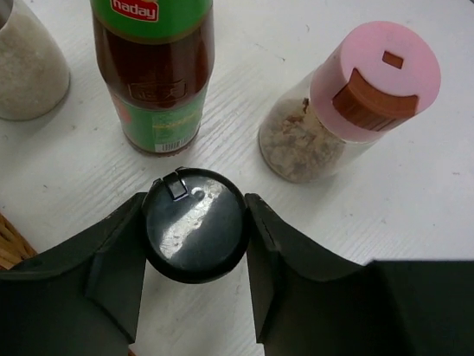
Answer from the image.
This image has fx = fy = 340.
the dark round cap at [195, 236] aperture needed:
36mm.
